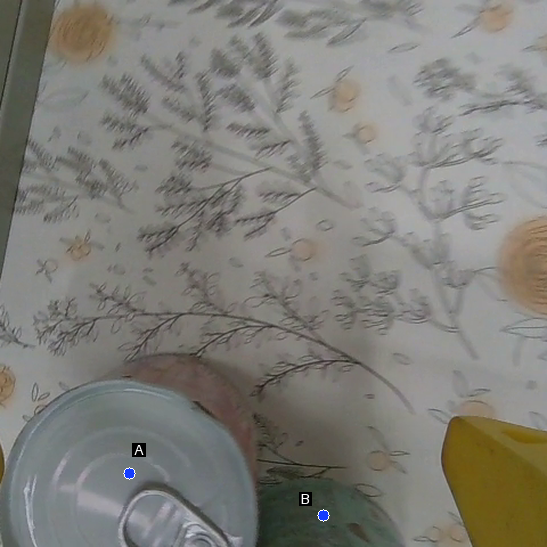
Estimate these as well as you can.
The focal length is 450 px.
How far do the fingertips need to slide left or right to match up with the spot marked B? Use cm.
3.4 to the right
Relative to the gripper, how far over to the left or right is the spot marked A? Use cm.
2.6 to the left
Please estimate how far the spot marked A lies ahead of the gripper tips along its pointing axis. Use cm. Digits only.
1.9
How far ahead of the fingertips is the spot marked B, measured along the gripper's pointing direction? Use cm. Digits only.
2.9
